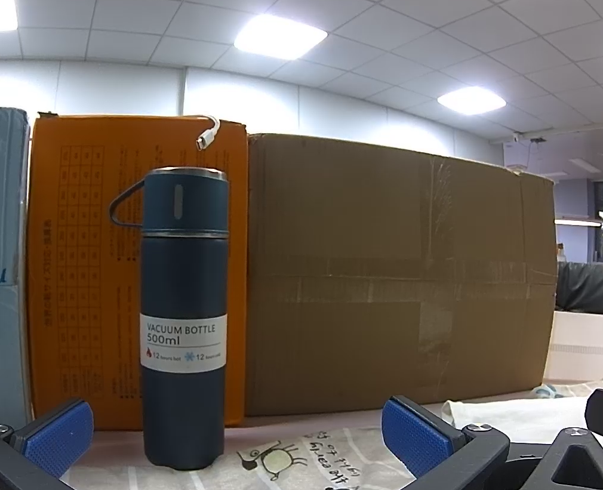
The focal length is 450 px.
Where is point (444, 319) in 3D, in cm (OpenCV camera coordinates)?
(16.3, 8.0, 48.0)

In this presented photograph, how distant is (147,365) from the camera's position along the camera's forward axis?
303 millimetres

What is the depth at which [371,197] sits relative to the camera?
455 millimetres

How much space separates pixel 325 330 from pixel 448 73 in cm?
406.4

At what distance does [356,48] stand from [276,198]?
3.544 m

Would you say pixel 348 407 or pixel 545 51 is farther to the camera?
pixel 545 51

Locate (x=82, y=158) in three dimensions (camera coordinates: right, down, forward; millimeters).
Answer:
(-184, -78, 345)

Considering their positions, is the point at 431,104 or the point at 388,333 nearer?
the point at 388,333

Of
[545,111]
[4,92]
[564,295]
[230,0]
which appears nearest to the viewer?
[564,295]

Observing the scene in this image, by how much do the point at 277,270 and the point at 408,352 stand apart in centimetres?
17.4

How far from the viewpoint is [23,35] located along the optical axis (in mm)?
2804

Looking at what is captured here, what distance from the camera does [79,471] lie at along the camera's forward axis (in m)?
0.261

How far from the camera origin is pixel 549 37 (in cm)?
279.6

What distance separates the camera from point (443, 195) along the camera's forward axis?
484mm

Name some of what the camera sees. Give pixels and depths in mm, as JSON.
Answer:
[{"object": "printed sheet", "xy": [297, 484], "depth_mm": 272}, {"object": "flask", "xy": [183, 318], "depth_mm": 302}]

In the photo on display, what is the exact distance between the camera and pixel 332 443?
342 mm

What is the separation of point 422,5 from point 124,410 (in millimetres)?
3179

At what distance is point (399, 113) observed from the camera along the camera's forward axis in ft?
16.237
